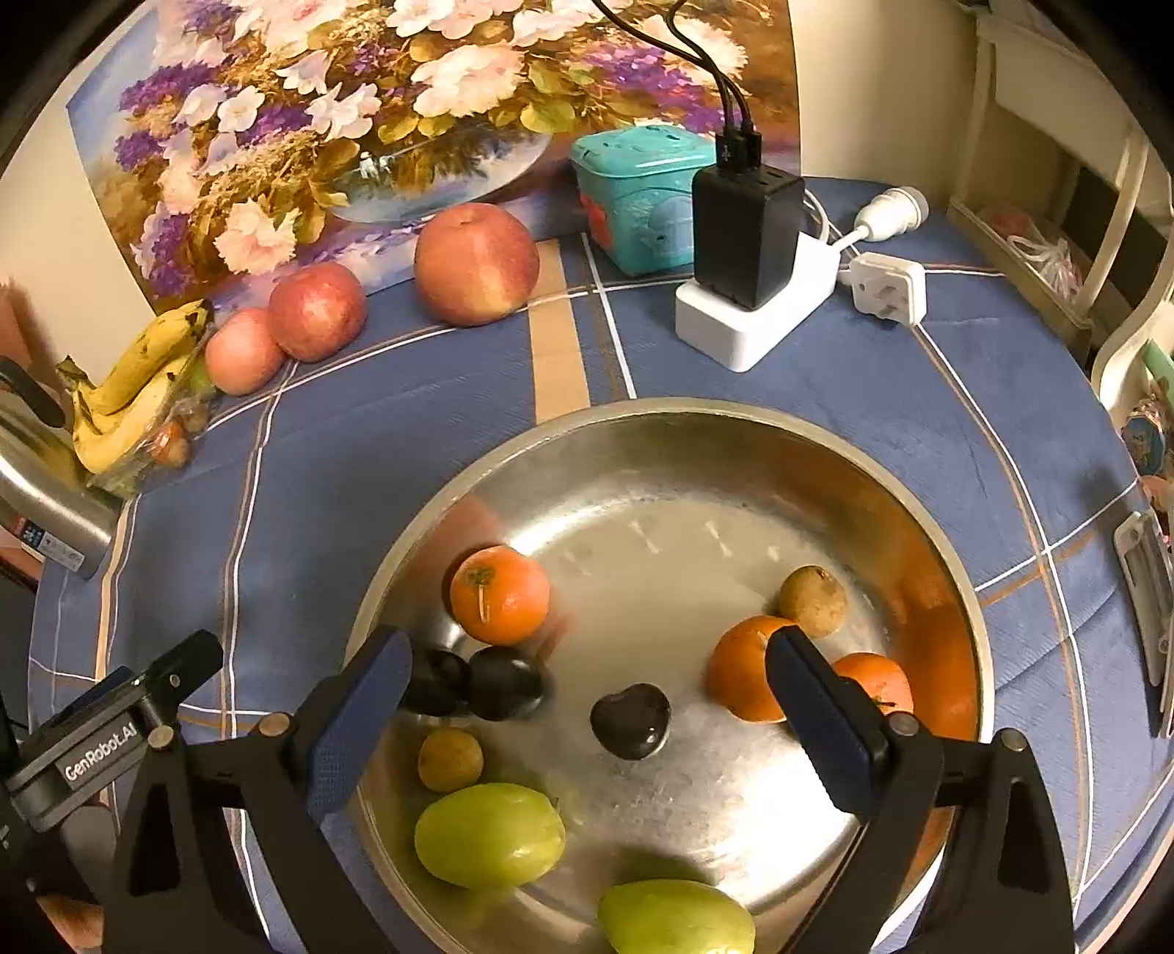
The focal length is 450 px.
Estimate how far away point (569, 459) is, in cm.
17.4
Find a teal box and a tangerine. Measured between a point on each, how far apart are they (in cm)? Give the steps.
Teal box: at (639, 199), depth ≈ 20.6 cm
Tangerine: at (498, 595), depth ≈ 14.7 cm
Offset in the image plane ≈ 20.7 cm
Depth offset = 20.6 − 14.7 = 5.9 cm
Total distance = √(offset in the image plane² + depth offset²) = √(20.7² + 5.9²) = 21.5 cm
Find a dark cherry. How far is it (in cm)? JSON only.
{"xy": [630, 720], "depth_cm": 13.0}
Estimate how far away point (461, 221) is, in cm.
21.3
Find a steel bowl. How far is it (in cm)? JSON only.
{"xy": [734, 434], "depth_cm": 16.5}
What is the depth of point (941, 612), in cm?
12.1
